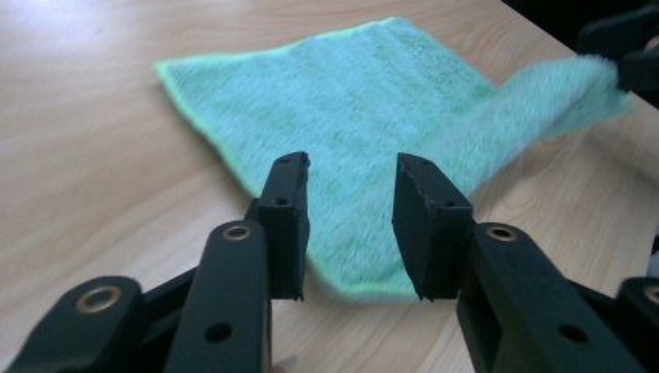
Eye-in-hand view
The cloth located at (350, 117) sits 0.229 meters from the camera.
From the camera's viewpoint, the closer of the point at (580, 272) and the point at (407, 95) is the point at (580, 272).
The point at (263, 86) appears at a camera distance of 0.222 meters.
The range from the camera to the point at (359, 355) is 0.148 meters.
The real-world distance between the cloth located at (350, 117) and the point at (407, 95) is approximately 0.062 meters.
From the camera's viewpoint, the farther of the point at (101, 226) and the point at (115, 76) is the point at (115, 76).
